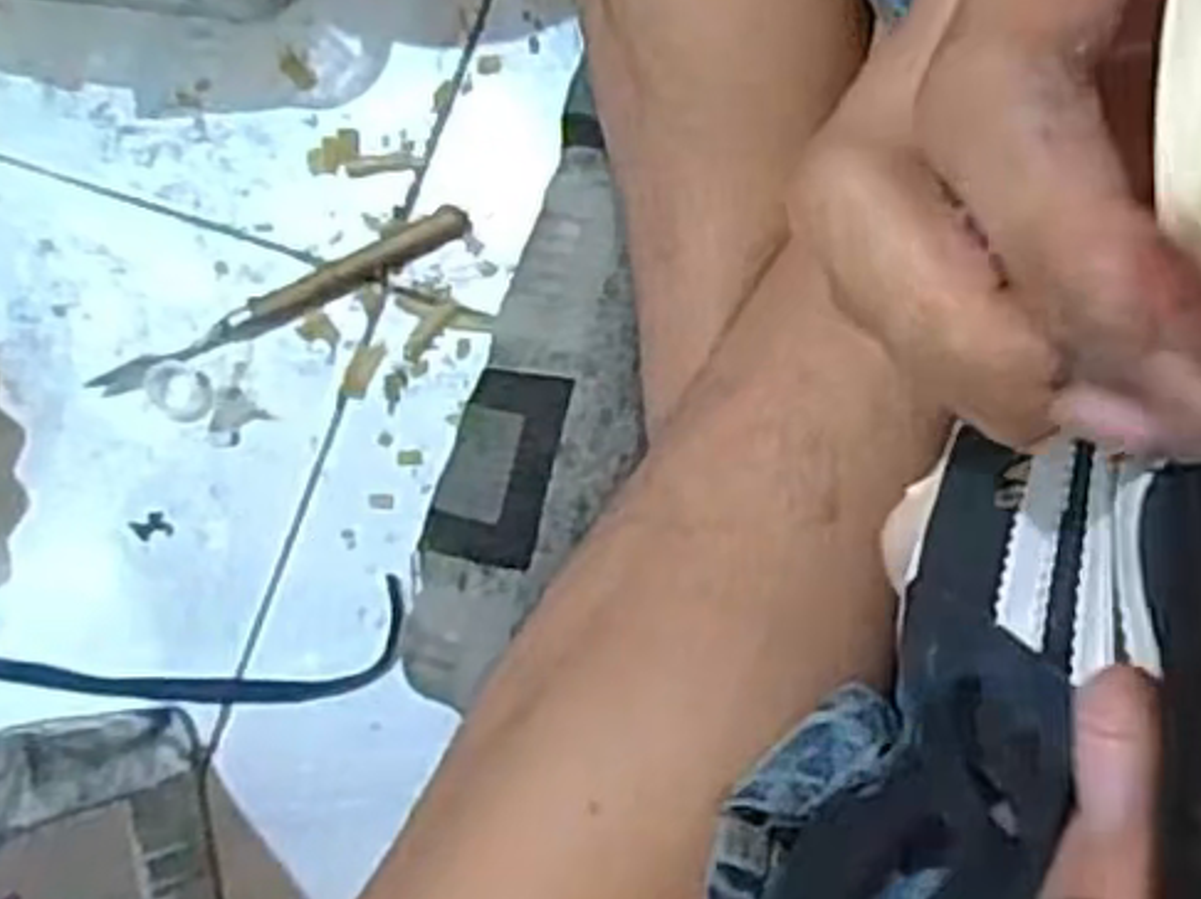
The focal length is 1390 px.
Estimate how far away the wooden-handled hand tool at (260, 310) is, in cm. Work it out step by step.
Opposite edges: (111, 392), (469, 216)
Actual size parallel to the image plane ≈ 15.5 cm
Apparent size = √((469 − 111)² + (392 − 216)²) = 399 px
Distance from the camera = focal length × actual size / apparent size = 1390 × 15.5 / 399 = 54.0 cm
